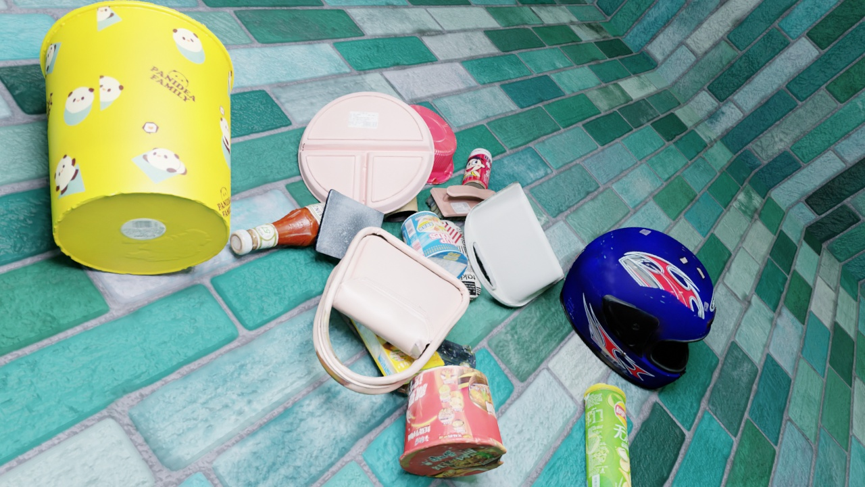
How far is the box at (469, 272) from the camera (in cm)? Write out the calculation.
Endpoints: (447, 219), (475, 298)
Real size: about 14.9 cm
Size in pixels = sqrt((475 - 447)^2 + (298 - 219)^2) = 84 px
Focal length: about 620 px
Distance = focal length * real size / size in pixels = 620 * 14.9 / 84 = 110.0 cm
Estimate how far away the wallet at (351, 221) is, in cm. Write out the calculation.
Endpoints: (356, 201), (335, 258)
Real size: about 9.5 cm
Size in pixels = sqrt((356 - 335)^2 + (258 - 201)^2) = 61 px
Distance = focal length * real size / size in pixels = 620 * 9.5 / 61 = 96.6 cm
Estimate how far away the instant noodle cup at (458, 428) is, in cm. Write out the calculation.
Endpoints: (451, 365), (451, 477)
Real size: about 14.7 cm
Size in pixels = 477 - 365 = 112 px
Distance = focal length * real size / size in pixels = 620 * 14.7 / 112 = 81.4 cm
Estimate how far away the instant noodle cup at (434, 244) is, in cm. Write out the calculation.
Endpoints: (402, 223), (468, 265)
Real size: about 13.2 cm
Size in pixels = sqrt((468 - 402)^2 + (265 - 223)^2) = 78 px
Distance = focal length * real size / size in pixels = 620 * 13.2 / 78 = 104.9 cm
